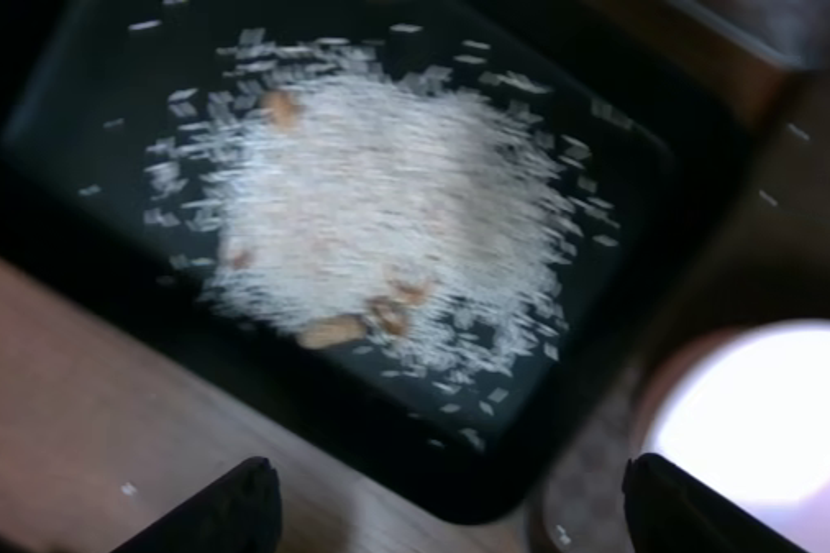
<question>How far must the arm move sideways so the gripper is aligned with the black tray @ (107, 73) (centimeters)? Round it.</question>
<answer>The sideways correction needed to align the end effector with the black tray @ (107, 73) is 14 cm to the left.</answer>
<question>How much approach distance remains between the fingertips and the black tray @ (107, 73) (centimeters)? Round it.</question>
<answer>Counting only the direction the gripper points, the black tray @ (107, 73) is ahead of the jaw tips by 16 cm.</answer>
